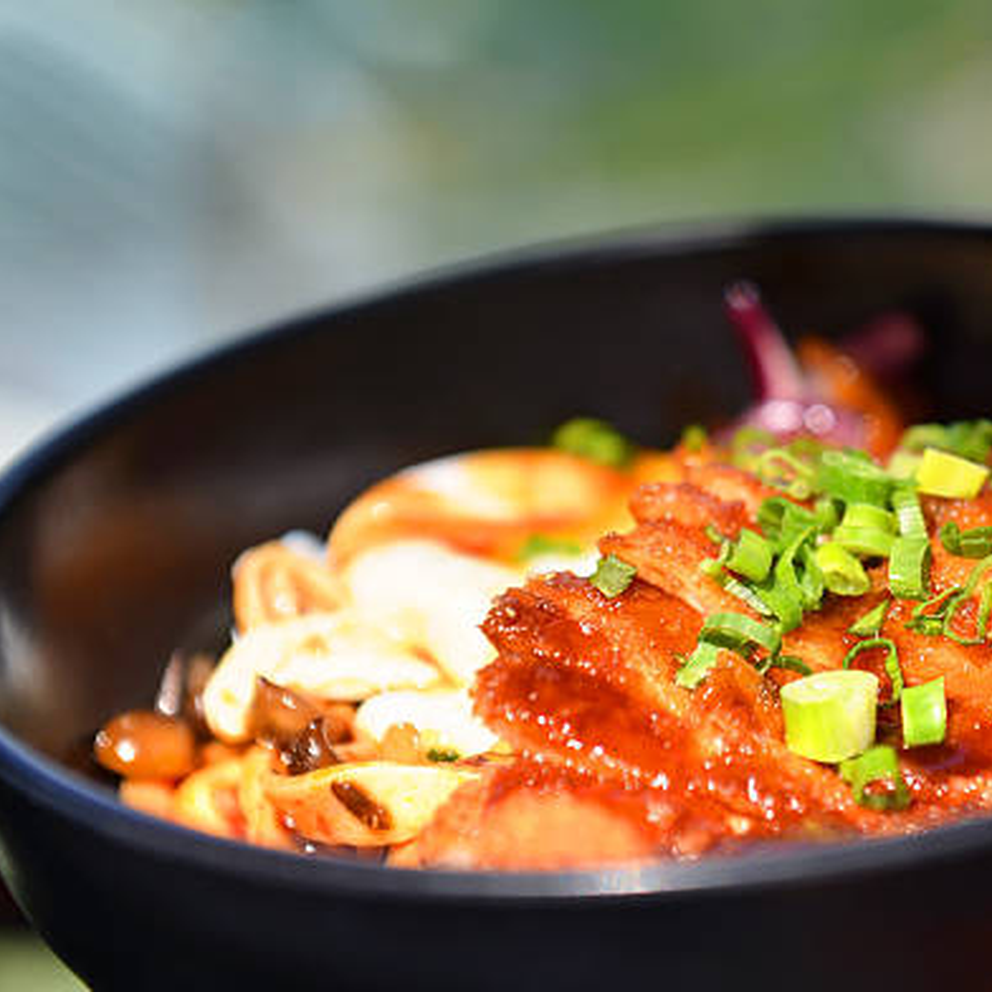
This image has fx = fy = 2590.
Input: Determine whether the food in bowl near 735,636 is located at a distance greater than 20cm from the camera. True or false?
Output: true
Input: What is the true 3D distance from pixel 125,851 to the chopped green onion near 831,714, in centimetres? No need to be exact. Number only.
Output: 7
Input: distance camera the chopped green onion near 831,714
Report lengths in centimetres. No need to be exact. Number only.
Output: 26
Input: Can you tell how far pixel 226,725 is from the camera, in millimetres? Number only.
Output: 328
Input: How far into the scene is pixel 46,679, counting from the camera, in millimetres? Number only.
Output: 319
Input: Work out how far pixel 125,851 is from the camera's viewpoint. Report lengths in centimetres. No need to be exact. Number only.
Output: 24
